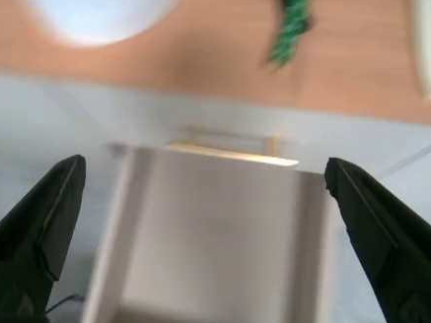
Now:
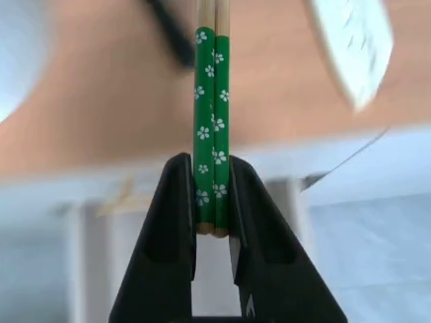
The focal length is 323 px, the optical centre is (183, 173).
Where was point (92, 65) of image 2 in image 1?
[205, 12]
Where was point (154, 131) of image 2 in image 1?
[246, 79]
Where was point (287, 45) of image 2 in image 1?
[380, 35]
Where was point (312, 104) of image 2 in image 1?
[389, 89]
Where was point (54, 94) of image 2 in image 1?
[168, 28]
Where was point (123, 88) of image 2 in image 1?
[228, 37]
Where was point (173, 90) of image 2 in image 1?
[270, 49]
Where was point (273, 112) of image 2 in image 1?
[354, 88]
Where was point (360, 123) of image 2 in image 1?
[428, 115]
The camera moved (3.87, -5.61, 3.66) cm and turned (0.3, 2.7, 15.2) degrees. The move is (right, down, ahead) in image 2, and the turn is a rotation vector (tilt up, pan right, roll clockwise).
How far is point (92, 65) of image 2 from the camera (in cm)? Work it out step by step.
Same point in image 1: (205, 12)
Lens distortion: small
Corrected for the turn = (205, 12) rotated by (-0.3, -2.7, -15.2) degrees = (147, 16)
Parallax in x = 147 - 92 = 55 px
Pixels from centre = 147 - 183 = -36 px
Depth = (focal length * move right - pixels from centre * move ahead) / parallax = (323 * 3.87 - (-36) * 3.66) / 55 = (1250.01 - (-131.76)) / 55 = 1381.77 / 55 = 25.1 cm
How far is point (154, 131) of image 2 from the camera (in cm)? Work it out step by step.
Same point in image 1: (246, 79)
Lens distortion: small
Corrected for the turn = (246, 79) rotated by (-0.3, -2.7, -15.2) degrees = (204, 70)
Parallax in y = 70 - 131 = -61 px
Pixels from centre = 70 - 173 = -103 px
Depth = (focal length * move down - pixels from centre * move ahead) / parallax = (323 * (-5.61) - (-103) * 3.66) / (-61) = (-1812.03 - (-376.98)) / (-61) = -1435.05 / (-61) = 23.5 cm
